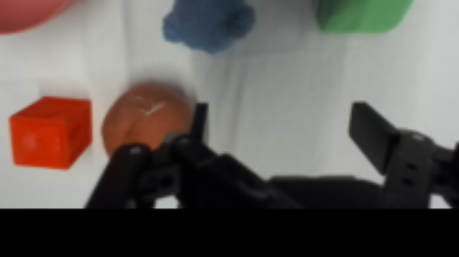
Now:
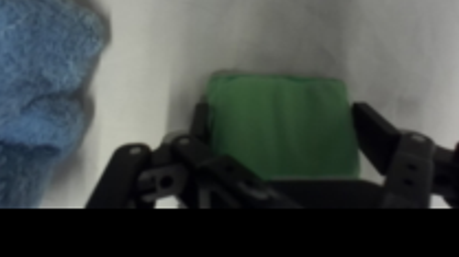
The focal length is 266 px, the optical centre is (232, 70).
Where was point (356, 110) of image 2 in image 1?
on the gripper
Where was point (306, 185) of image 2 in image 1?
on the gripper
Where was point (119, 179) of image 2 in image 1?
on the gripper
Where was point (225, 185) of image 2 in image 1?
on the gripper
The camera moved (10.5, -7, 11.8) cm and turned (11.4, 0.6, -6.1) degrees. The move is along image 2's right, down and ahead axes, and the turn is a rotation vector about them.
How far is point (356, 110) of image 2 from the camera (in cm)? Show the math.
Same point in image 1: it moves with the camera, so can't triangulate
Depth ≈ 14.8 cm
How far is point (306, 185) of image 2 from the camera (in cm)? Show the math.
Same point in image 1: it moves with the camera, so can't triangulate
Depth ≈ 8.9 cm
